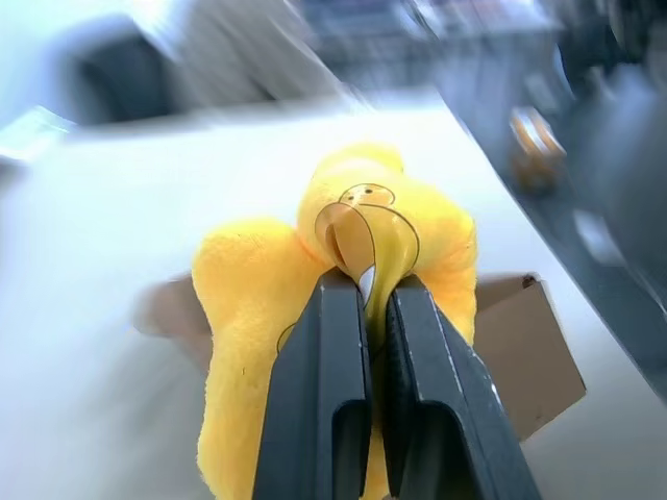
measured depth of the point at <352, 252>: 3.4 inches
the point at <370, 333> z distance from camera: 3.2 inches
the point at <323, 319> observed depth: 2.8 inches
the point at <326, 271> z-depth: 3.9 inches
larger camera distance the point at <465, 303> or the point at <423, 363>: the point at <465, 303>
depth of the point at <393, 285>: 3.3 inches
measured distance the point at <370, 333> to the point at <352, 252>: 0.7 inches
